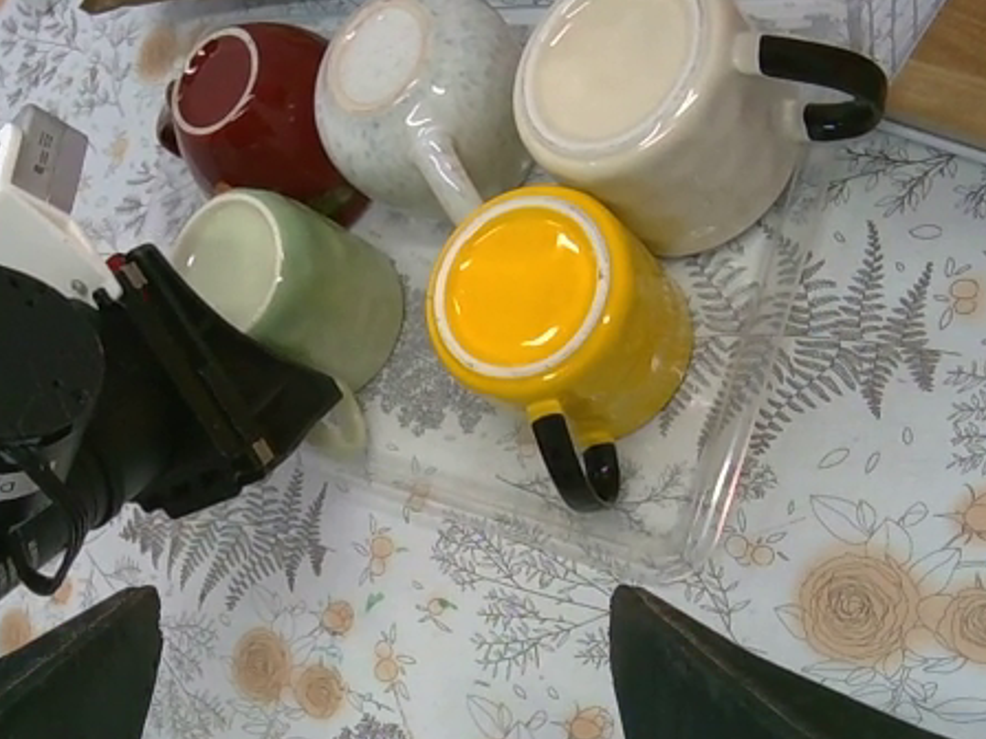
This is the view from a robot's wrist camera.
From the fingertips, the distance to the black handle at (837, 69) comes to 26.0 centimetres.
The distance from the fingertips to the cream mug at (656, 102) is 22.8 centimetres.
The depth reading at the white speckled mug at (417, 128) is 35.6 centimetres.
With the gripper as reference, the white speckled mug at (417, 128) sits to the right.
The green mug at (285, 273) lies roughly 25.6 centimetres from the fingertips.
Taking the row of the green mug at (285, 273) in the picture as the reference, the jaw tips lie below it.
